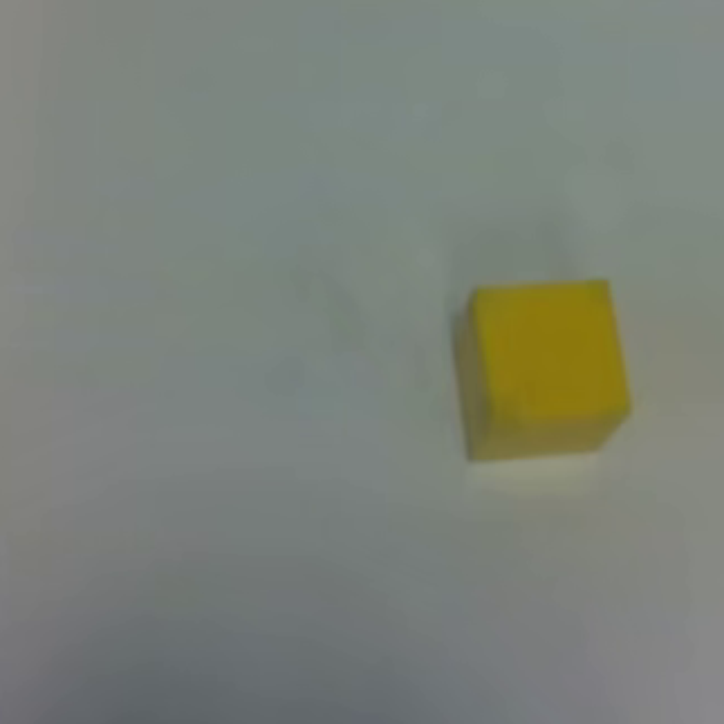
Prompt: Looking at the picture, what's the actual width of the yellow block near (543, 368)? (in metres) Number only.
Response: 0.049

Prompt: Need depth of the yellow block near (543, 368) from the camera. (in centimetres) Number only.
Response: 36.7

